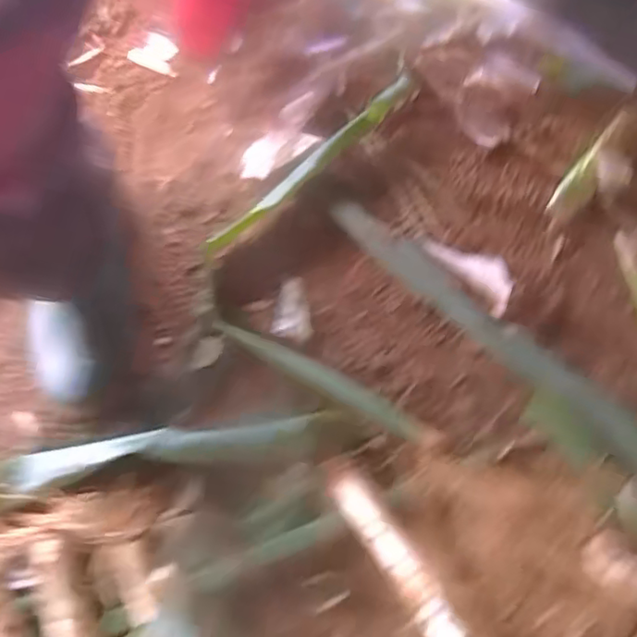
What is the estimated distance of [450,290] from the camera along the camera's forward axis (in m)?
0.526

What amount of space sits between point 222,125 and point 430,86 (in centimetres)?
21.2

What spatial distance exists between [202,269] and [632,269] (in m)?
0.374

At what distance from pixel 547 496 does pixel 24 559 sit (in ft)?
1.268

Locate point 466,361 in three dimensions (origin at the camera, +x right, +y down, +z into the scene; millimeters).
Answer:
(124, 35, 512)

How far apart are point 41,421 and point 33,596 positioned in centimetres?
13.3

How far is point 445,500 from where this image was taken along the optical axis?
1.525 feet

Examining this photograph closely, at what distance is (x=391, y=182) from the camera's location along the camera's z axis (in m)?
0.565

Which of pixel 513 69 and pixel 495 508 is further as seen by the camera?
pixel 513 69

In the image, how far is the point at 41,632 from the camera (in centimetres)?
46.4

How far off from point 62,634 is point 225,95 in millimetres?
489

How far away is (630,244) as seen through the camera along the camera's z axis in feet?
1.730

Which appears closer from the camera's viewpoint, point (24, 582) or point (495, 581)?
point (495, 581)

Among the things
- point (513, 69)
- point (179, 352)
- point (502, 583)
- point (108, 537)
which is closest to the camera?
point (502, 583)

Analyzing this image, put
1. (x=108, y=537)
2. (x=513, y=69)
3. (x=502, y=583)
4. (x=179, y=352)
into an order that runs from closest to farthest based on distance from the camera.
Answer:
(x=502, y=583) → (x=108, y=537) → (x=179, y=352) → (x=513, y=69)

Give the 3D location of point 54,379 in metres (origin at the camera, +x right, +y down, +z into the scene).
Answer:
(-0.213, 0.048, 0.509)

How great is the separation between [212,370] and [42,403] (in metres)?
0.148

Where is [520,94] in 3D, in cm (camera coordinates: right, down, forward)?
(19.9, -22.1, 58.9)

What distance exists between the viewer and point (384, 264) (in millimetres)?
548

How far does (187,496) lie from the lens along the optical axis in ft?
1.587

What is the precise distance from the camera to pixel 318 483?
1.540 feet

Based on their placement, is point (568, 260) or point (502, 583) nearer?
point (502, 583)

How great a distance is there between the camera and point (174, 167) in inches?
23.84
